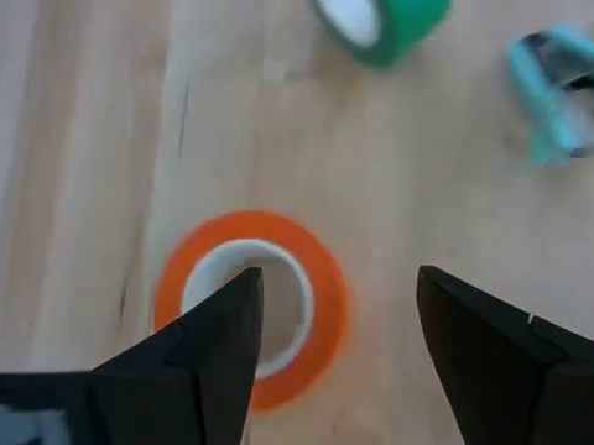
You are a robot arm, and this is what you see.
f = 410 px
planar fingertip move to the orange tape roll = 3.2cm to the left, 0.5cm up
axial distance tip to the orange tape roll = 2.5cm
